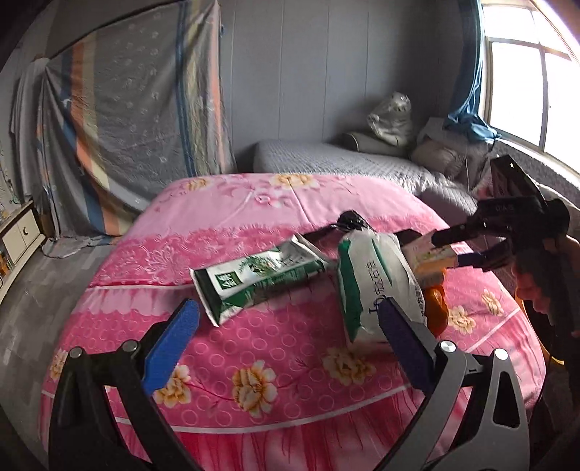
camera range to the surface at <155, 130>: 1.098 metres
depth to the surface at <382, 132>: 1.675 metres
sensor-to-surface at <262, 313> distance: 0.239 metres
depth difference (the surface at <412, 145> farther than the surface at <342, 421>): 1.616 metres
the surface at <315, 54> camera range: 1.432 metres
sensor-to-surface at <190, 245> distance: 0.335 metres
